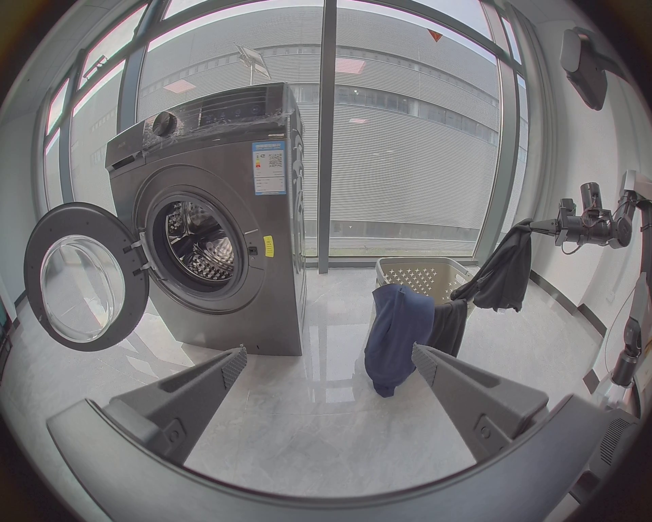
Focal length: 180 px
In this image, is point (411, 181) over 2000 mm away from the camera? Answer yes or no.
No.

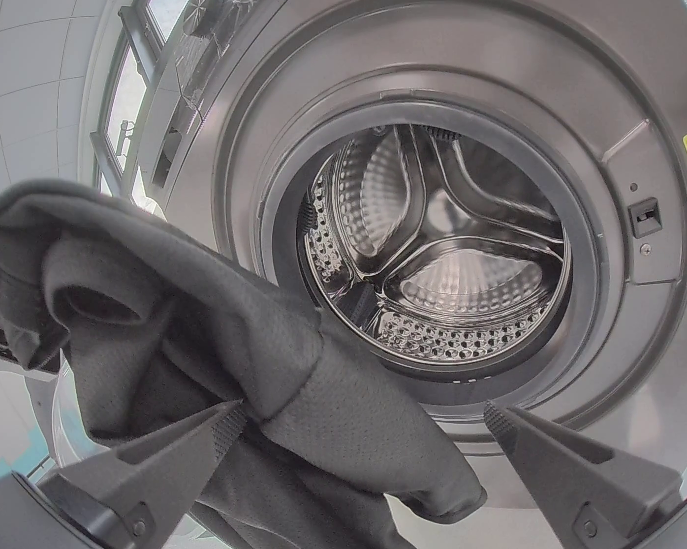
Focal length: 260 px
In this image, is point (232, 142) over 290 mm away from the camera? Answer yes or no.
No.

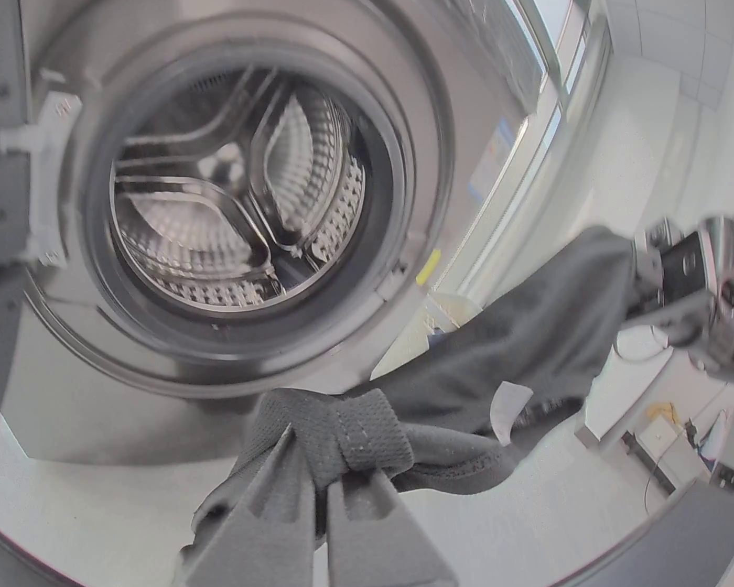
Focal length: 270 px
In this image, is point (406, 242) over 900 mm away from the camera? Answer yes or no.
No.

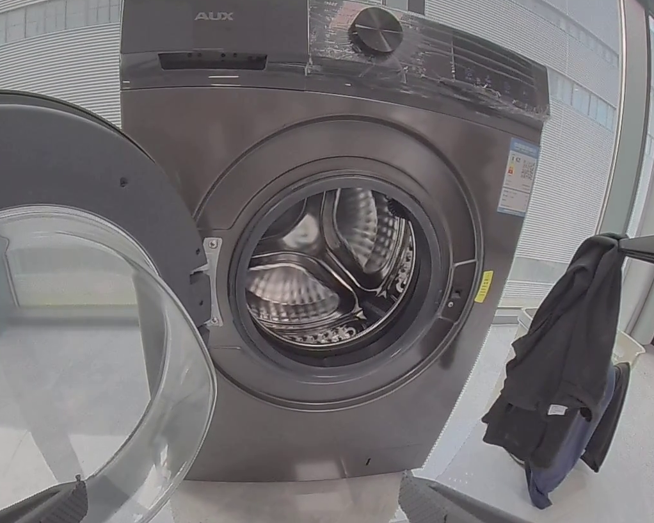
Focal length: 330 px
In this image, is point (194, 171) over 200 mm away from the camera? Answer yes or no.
Yes.

